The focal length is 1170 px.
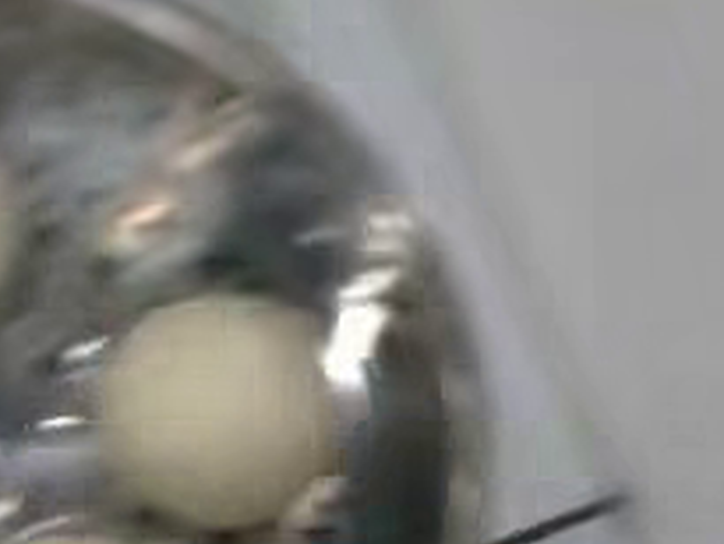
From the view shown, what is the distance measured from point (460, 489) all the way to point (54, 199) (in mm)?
191

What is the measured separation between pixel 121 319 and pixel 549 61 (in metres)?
0.332

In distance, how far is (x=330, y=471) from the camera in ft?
1.198

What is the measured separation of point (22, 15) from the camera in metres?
0.398

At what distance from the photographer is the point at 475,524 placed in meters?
0.310

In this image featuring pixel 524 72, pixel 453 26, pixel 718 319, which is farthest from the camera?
pixel 453 26

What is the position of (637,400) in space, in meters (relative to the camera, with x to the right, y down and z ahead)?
(0.144, 0.067, 0.593)

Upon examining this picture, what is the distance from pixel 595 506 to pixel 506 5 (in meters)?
0.291

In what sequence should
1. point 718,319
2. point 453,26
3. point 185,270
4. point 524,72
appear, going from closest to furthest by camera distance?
point 185,270 < point 718,319 < point 524,72 < point 453,26

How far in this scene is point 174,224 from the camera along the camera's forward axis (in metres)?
0.429

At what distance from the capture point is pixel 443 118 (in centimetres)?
73.6

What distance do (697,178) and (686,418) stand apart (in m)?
0.118

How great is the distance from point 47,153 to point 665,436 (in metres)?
0.325

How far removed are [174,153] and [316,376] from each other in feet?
0.359

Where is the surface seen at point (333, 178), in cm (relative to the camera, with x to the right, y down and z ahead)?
(-0.8, -3.0, 37.9)

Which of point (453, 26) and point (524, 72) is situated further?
point (453, 26)

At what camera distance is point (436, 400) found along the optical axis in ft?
1.120

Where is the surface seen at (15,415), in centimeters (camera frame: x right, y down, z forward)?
(-10.6, 4.5, 37.2)

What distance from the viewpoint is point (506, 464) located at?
1.953ft

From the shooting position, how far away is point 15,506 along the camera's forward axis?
35.4 centimetres

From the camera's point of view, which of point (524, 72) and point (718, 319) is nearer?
point (718, 319)

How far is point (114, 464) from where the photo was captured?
0.358 metres
